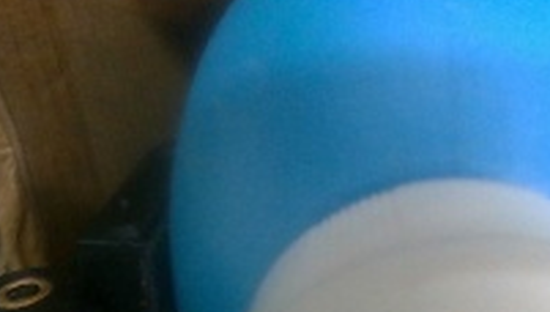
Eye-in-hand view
1. Measure point (132, 15) to point (532, 176), straight line. Measure in centimetres.
7.0 cm
2. Measure point (129, 69) to point (25, 140), straight line. Measure in centimetres.
2.8 cm
3. Measure point (9, 23) to point (127, 15), straight line. Measure in centimetres.
2.8 cm
4. What depth would a depth sensor at the camera report for point (129, 69), in centimetres?
9.6 cm
